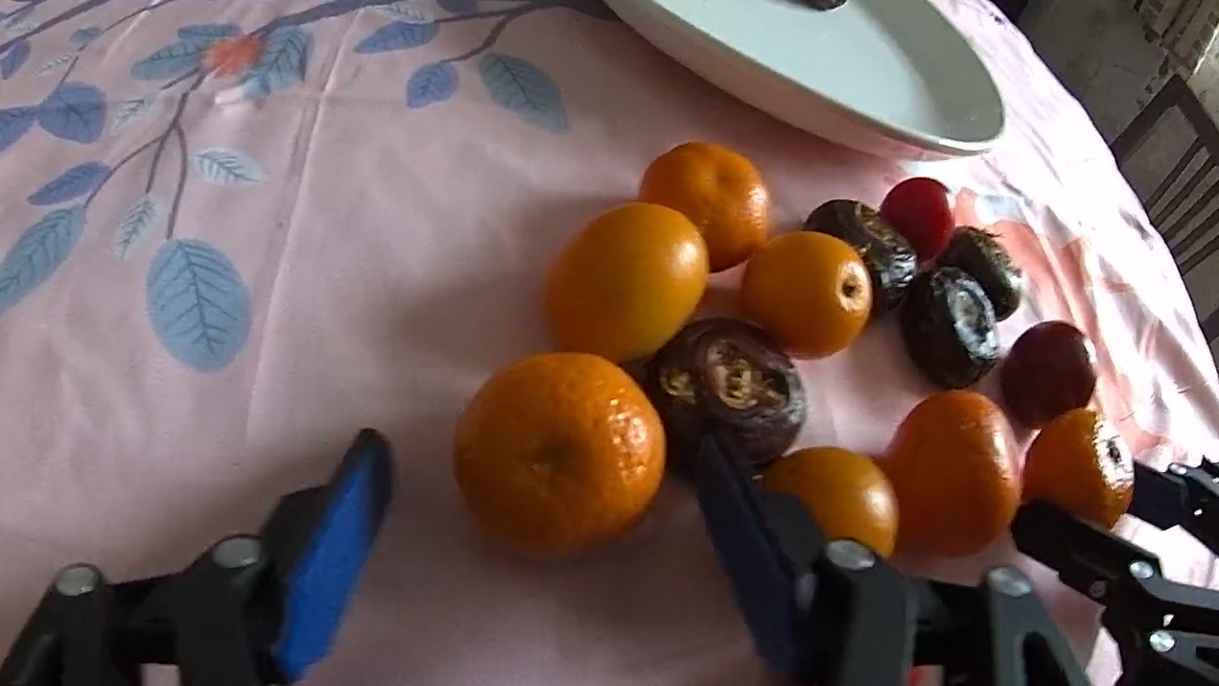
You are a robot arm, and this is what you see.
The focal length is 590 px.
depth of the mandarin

9.8cm

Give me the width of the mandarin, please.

3.9cm

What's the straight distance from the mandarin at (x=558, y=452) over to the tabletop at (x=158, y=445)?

9.3cm

